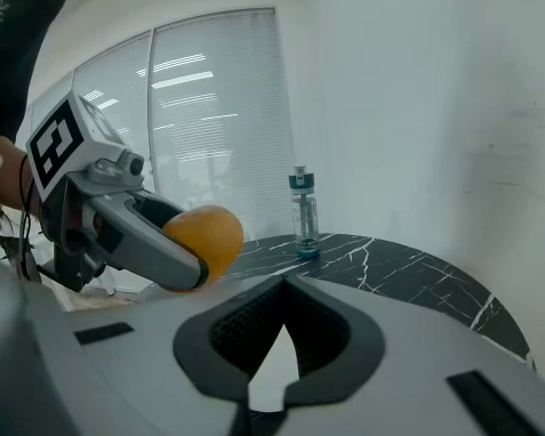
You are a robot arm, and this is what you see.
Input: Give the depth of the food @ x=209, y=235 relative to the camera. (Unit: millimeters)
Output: I'd estimate 133 mm.
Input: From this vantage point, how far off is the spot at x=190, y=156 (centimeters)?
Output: Approximately 119.4 cm.
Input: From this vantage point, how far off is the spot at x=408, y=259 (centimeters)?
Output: About 38.3 cm.
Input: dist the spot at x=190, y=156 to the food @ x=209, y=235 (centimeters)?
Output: Best guess: 129.3 cm.
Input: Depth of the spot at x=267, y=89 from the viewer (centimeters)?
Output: It's about 107.4 cm away.
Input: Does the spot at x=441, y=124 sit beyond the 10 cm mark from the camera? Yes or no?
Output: yes
